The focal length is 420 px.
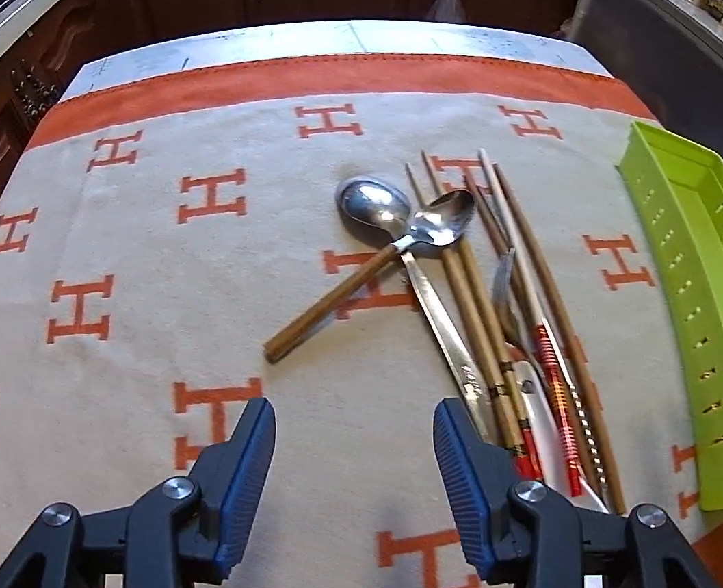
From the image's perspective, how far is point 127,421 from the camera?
7.08 inches

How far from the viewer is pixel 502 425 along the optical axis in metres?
0.18

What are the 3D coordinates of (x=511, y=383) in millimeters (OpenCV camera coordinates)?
(73, 43, 193)

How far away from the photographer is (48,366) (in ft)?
0.62

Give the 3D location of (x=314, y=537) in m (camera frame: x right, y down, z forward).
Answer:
(-0.020, 0.105, 0.160)

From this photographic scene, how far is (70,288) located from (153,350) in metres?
0.08

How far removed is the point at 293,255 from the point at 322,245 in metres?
0.02

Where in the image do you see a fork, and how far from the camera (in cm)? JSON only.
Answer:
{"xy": [502, 285], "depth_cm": 22.5}

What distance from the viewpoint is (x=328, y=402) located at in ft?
0.63

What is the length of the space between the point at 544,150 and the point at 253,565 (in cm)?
34.0

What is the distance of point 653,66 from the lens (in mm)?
600

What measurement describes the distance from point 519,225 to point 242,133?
209 mm

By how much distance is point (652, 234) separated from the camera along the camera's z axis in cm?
25.6

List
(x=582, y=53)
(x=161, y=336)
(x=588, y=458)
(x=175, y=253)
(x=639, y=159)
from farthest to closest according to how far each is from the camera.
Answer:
1. (x=582, y=53)
2. (x=639, y=159)
3. (x=175, y=253)
4. (x=161, y=336)
5. (x=588, y=458)

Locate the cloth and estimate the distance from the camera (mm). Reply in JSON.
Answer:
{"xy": [132, 387], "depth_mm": 189}

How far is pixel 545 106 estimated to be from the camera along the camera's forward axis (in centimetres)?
34.2

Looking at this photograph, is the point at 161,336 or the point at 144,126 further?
the point at 144,126

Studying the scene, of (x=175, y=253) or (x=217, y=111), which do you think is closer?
(x=175, y=253)

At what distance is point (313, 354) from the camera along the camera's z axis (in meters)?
0.21
